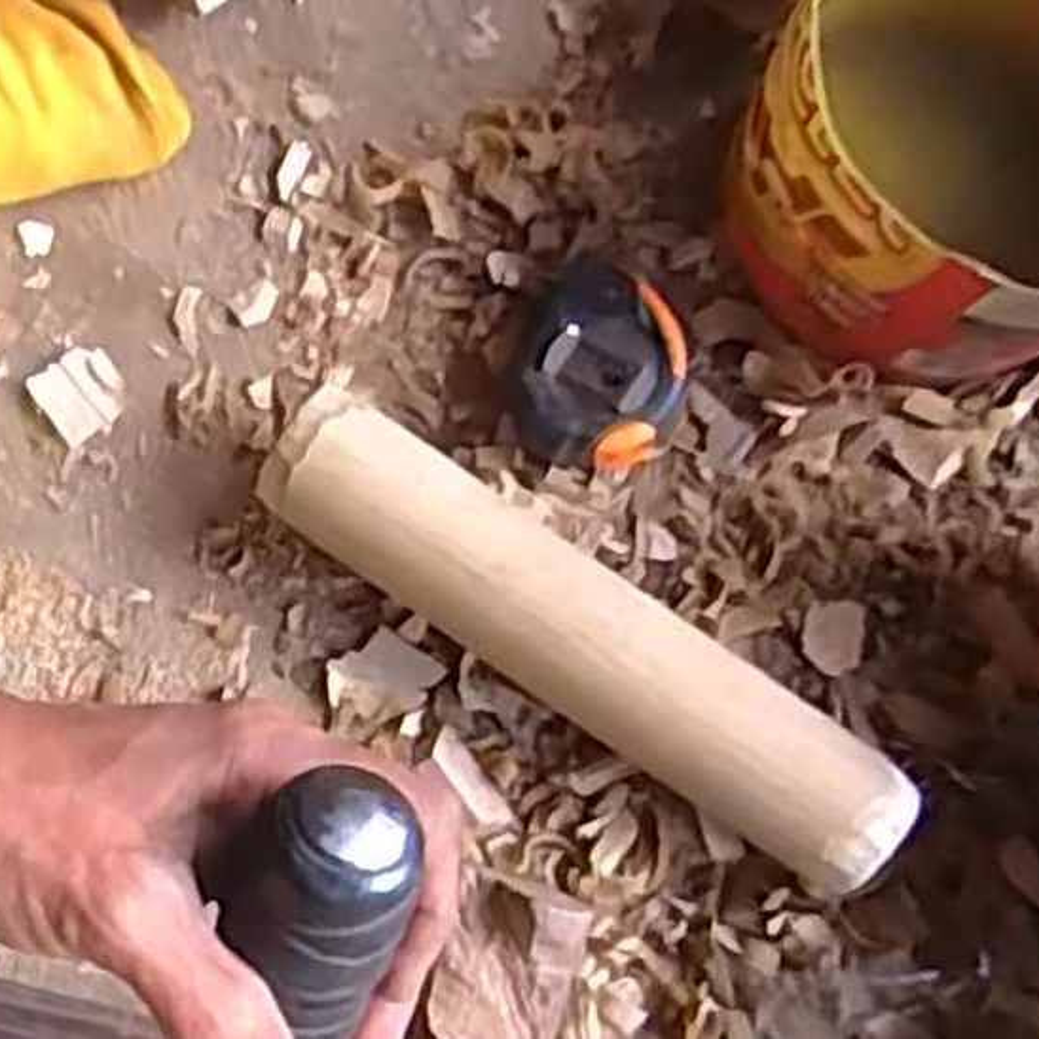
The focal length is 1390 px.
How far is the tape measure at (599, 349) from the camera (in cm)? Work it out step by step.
Edge pixels: (596, 255), (596, 470)
Actual size ≈ 7.8 cm
Size in pixels = 470 - 255 = 215 px
Depth = focal length * actual size / size in pixels = 1390 * 7.8 / 215 = 50.4 cm
